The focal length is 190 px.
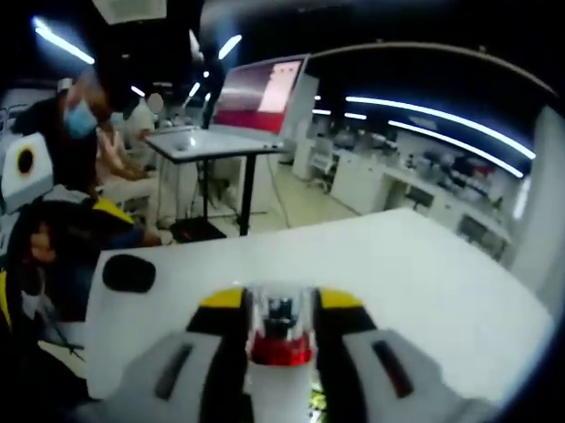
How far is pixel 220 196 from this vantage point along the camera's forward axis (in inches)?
76.69

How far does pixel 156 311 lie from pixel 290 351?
0.207 m

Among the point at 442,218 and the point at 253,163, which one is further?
the point at 442,218

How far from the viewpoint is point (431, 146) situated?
130.49 inches

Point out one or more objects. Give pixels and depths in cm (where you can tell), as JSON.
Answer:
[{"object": "seated person", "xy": [54, 131]}, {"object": "desk", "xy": [206, 145], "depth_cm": 32.6}, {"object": "red-lit monitor", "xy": [260, 95], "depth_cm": 45.0}]

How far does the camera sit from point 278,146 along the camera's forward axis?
414mm

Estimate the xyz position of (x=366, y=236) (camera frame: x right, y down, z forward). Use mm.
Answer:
(230, 70, 486)

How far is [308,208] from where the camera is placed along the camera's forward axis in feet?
8.477

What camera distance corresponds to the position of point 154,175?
128.1 centimetres

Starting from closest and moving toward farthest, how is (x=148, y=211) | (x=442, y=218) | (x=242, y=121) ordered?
(x=242, y=121)
(x=148, y=211)
(x=442, y=218)

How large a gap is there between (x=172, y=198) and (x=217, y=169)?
0.602 meters

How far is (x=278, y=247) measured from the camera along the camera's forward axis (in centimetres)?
38.4

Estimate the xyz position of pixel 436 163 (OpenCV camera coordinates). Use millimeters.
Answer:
(3653, -1102, 3327)

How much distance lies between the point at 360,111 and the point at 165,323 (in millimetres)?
4995

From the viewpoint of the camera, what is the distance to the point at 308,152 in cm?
340.4

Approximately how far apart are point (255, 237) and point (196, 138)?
0.882 ft

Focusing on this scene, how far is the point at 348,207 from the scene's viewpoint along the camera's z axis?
2.817m

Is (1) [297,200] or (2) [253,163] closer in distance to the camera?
(2) [253,163]
